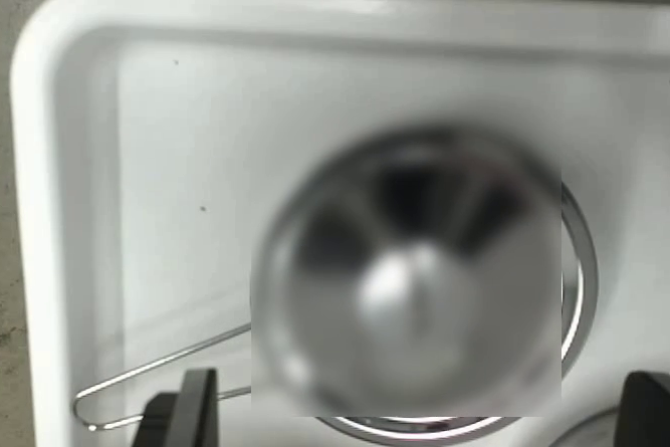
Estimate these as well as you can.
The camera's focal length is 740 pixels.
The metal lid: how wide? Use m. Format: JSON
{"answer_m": 0.090}
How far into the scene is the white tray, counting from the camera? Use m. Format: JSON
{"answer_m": 0.224}
